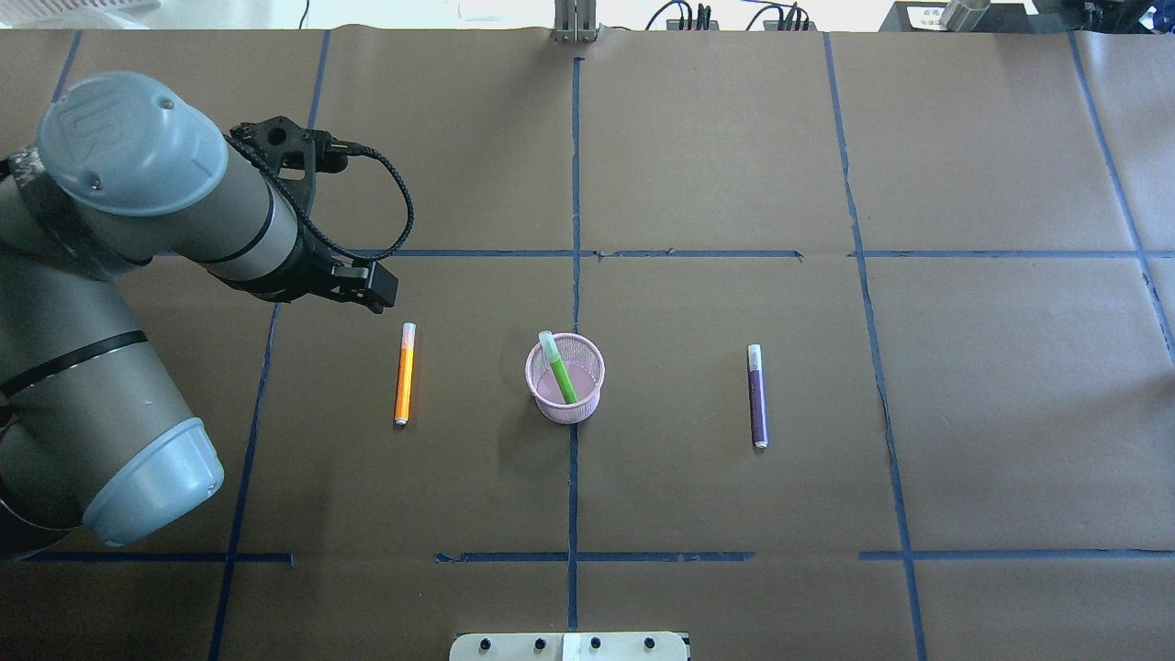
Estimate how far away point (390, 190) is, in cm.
93.2
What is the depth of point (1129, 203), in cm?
93.3
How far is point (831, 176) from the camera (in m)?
0.94
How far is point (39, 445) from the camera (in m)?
0.35
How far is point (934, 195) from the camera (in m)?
0.94
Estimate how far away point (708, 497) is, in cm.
78.6
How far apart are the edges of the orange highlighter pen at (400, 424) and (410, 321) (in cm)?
13.7
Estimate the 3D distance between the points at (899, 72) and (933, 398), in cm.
53.4
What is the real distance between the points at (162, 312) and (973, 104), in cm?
121.2
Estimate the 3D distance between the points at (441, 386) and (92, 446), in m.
0.48
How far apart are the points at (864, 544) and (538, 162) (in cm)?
66.8
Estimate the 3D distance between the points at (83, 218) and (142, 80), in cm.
8.1
